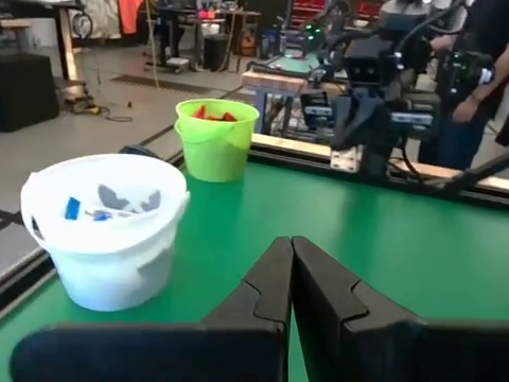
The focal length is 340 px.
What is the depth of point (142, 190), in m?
0.407
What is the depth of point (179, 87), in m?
4.774
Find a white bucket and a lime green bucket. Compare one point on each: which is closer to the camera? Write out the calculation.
White bucket: pixel (109, 254), depth ≈ 30.0 cm
Lime green bucket: pixel (215, 141), depth ≈ 56.5 cm
Compare the depths: 30.0 < 56.5
Closer: white bucket
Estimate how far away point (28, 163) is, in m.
2.474
